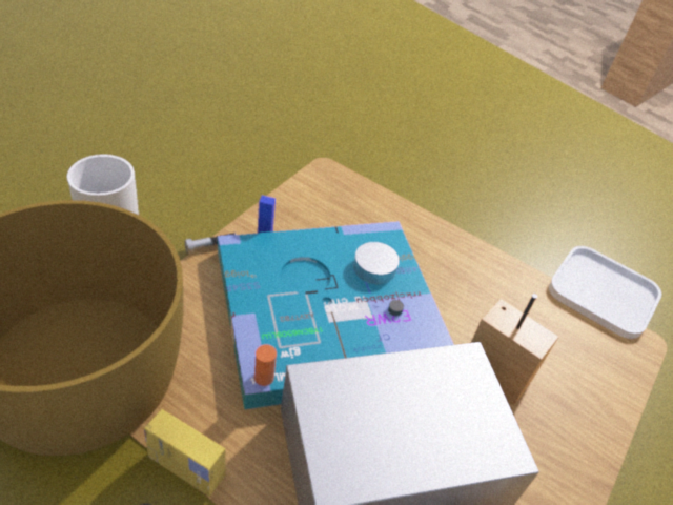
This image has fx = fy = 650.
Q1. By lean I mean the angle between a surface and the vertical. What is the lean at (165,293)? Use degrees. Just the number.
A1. 7

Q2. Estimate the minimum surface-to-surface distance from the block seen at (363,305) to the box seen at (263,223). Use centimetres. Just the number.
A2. 0.6

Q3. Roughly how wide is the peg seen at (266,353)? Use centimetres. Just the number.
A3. 1.8

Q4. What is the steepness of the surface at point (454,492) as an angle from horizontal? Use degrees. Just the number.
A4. 90

